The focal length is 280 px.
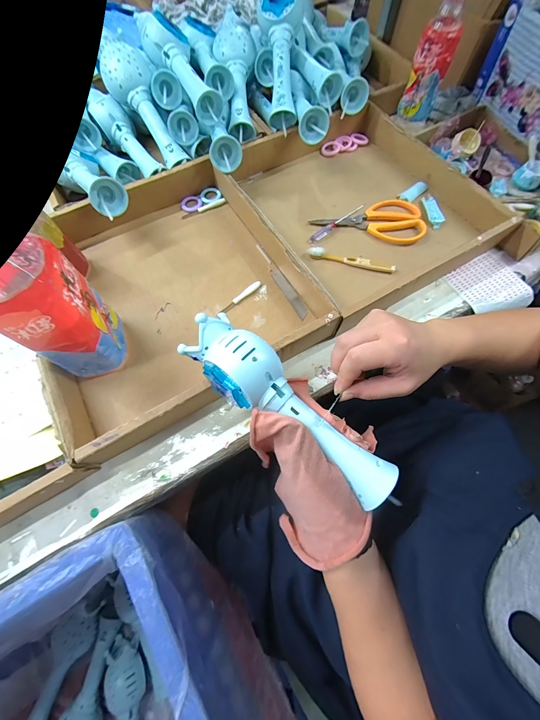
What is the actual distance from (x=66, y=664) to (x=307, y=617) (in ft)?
1.650

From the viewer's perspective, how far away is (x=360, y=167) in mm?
546

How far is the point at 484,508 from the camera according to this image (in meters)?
0.213

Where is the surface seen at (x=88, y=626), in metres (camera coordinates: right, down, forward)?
(-0.349, 0.512, 0.542)

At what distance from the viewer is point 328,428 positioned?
0.266 metres

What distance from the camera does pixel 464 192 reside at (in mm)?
481

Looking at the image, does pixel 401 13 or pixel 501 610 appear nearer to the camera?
pixel 501 610

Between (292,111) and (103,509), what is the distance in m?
0.663

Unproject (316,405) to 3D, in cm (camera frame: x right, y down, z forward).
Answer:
(4.8, 4.7, 28.6)

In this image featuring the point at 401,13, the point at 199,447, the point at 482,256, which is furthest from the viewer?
the point at 401,13

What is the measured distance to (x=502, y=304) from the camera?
439 millimetres

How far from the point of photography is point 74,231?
1.479 feet

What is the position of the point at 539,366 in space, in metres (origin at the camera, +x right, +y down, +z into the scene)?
(0.310, 0.008, 0.323)

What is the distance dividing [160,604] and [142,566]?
1.49 inches

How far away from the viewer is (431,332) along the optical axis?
0.267 meters

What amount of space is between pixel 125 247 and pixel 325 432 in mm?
444

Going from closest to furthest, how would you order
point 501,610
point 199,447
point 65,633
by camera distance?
point 501,610, point 199,447, point 65,633

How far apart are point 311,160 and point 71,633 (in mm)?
1012

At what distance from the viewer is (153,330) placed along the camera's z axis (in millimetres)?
412

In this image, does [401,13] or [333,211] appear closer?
[333,211]

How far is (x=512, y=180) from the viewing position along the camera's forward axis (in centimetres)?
52.8

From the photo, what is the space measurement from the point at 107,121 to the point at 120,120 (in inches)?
0.87

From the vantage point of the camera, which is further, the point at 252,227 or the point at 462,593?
the point at 252,227
